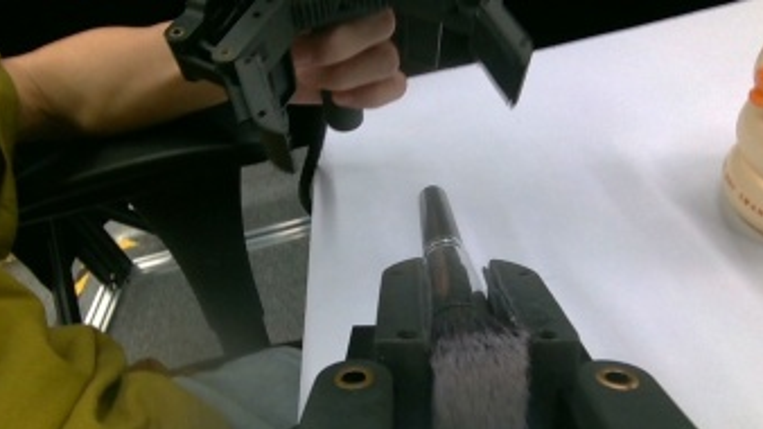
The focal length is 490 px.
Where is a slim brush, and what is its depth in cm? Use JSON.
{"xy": [481, 351], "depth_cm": 7.6}
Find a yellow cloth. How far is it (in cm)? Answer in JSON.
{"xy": [53, 421], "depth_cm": 26.9}
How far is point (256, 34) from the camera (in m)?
0.19
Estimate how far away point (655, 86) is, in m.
0.41
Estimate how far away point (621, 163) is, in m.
0.35
